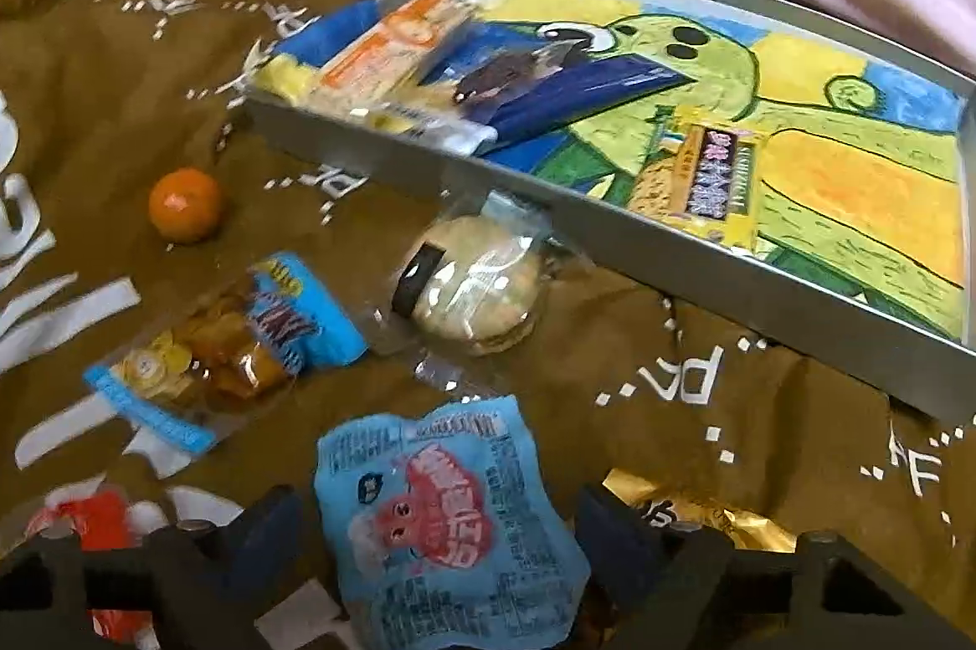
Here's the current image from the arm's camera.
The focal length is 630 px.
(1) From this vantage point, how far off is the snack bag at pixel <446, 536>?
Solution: 0.149 metres
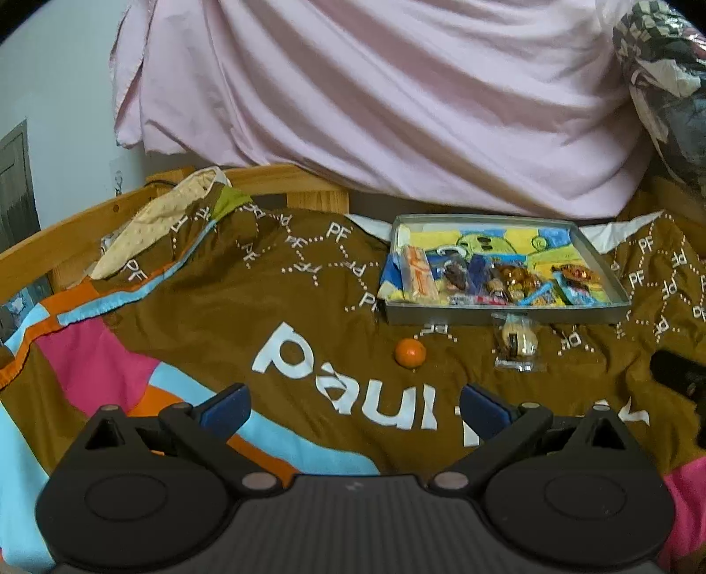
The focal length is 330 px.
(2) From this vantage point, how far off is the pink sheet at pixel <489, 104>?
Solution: 0.485 metres
